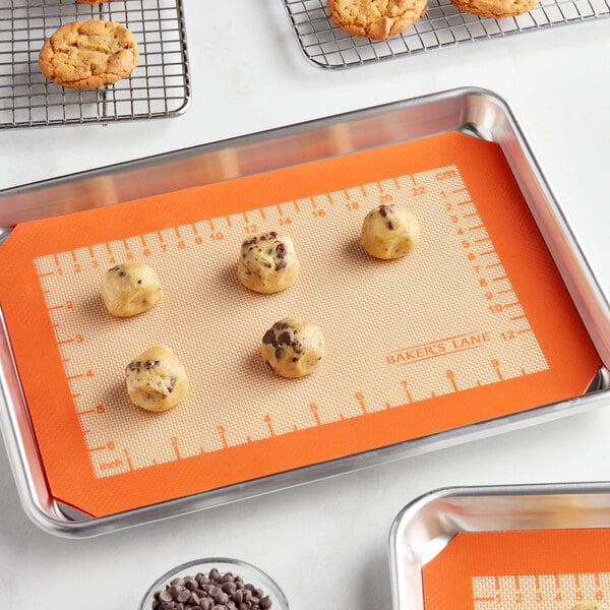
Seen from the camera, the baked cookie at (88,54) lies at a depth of 89 centimetres.
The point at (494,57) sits 93 centimetres from the camera.
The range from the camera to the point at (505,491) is 73 centimetres.
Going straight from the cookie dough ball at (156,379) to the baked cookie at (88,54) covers 24 centimetres.
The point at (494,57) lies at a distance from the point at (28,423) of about 39 centimetres.
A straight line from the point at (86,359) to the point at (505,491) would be 24 centimetres long.
